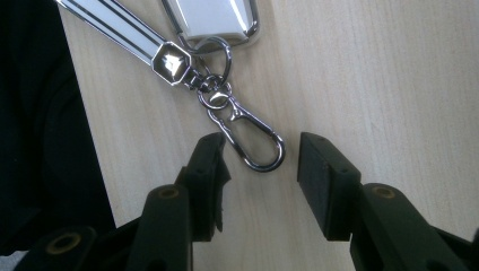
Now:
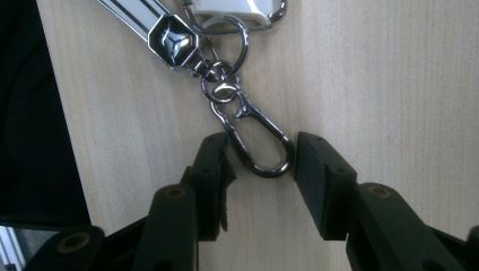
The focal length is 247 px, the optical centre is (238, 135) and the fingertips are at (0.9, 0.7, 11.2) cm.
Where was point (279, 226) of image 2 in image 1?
[282, 226]
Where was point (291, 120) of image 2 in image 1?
[280, 118]
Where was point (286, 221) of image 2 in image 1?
[288, 220]
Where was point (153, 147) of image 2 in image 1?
[164, 155]
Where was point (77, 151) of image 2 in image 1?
[102, 165]
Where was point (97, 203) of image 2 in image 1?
[121, 210]
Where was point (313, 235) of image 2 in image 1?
[317, 235]
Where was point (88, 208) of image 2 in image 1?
[113, 215]
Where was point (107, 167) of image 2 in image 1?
[127, 177]
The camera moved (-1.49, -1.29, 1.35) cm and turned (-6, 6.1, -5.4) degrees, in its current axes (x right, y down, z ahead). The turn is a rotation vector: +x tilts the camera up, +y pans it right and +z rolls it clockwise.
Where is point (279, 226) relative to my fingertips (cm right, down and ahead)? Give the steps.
In image 1: (282, 226)
Lens distortion: small
Without the rotation = (282, 226) rotated by (6, -6.1, 5.4) degrees = (247, 199)
Shift in x = 247 − 279 = -32 px
Pixels from centre = 247 − 238 = 9 px
Depth = (focal length × move right − pixels from centre × move ahead) / shift = (247 × (-1.49) − 9 × 1.35) / (-32) = (-368.03 − 12.15) / (-32) = -380.18 / (-32) = 11.9 cm
Right of the camera = (x − centre x) × depth / focal length = (279 − 238) × 11.9 / 247 = 2.0 cm
Down from the camera = (y − centre y) × depth / focal length = (226 − 135) × 11.9 / 247 = 4.4 cm
Offset = (right, down, depth) − fingertips = (2.0, 4.4, 11.9) − (0.9, 0.7, 11.2) = (1.1, 3.7, 0.7) cm
Between the fingers? no
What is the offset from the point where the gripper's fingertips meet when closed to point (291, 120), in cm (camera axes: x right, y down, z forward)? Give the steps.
In image 1: (280, 118)
Lens distortion: small
Without the rotation = (280, 118) rotated by (6, -6.1, 5.4) degrees = (256, 95)
Shift in x = 256 − 291 = -35 px
Pixels from centre = 256 − 238 = 18 px
Depth = (focal length × move right − pixels from centre × move ahead) / shift = (247 × (-1.49) − 18 × 1.35) / (-35) = (-368.03 − 24.3) / (-35) = -392.33 / (-35) = 11.2 cm
Right of the camera = (x − centre x) × depth / focal length = (291 − 238) × 11.2 / 247 = 2.4 cm
Down from the camera = (y − centre y) × depth / focal length = (120 − 135) × 11.2 / 247 = -0.7 cm
Offset = (right, down, depth) − fingertips = (2.4, -0.7, 11.2) − (0.9, 0.7, 11.2) = (1.5, -1.4, 0.0) cm
Between the fingers? maybe
